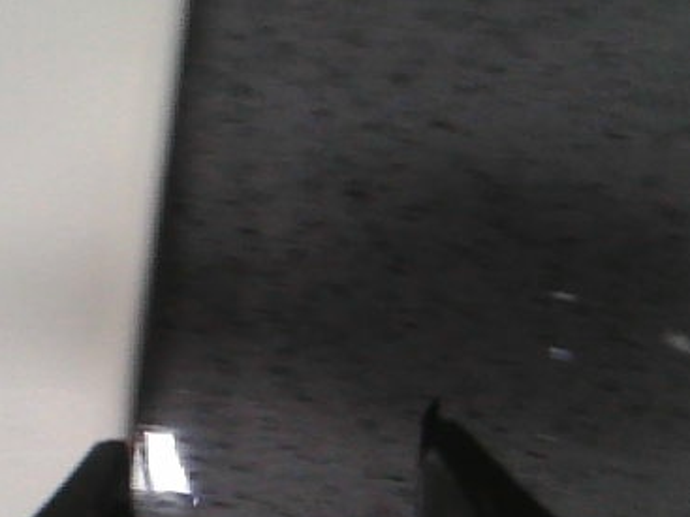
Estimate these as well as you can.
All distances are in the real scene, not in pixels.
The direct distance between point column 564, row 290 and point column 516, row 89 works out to 5 centimetres.
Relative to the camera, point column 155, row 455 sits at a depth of 21 centimetres.
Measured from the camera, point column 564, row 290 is 22 centimetres away.
